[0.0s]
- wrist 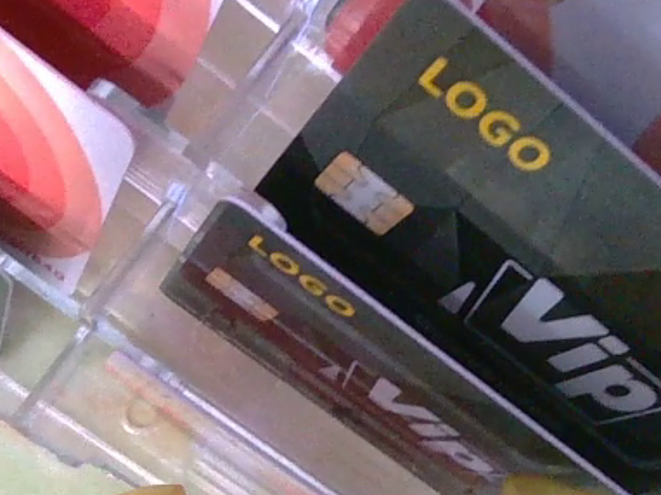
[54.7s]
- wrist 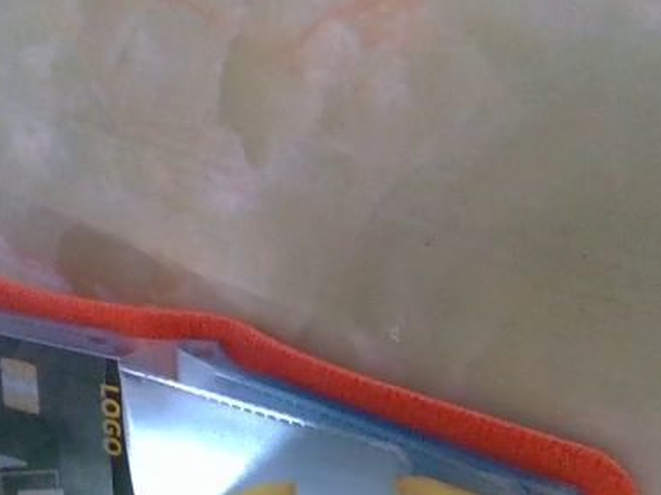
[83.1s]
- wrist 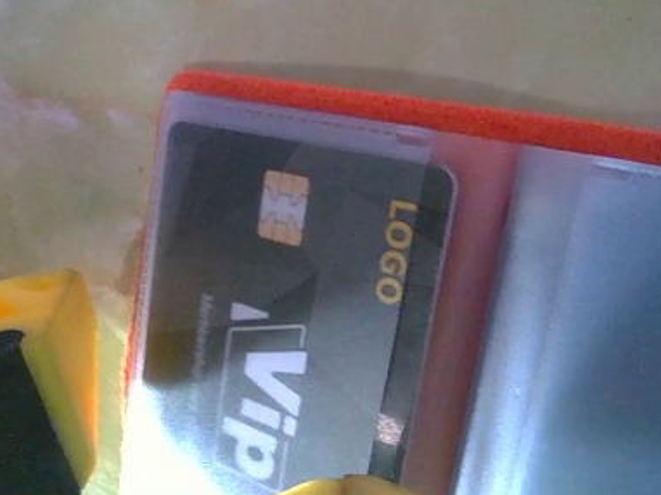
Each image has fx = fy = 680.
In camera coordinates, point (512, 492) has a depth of 10 cm.
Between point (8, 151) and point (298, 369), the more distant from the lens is point (8, 151).
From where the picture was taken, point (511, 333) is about 10 cm away.
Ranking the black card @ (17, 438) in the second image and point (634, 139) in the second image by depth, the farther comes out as the black card @ (17, 438) in the second image.
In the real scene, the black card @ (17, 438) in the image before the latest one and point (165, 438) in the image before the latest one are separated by 4 cm, point to point.
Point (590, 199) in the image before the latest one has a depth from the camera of 8 cm.
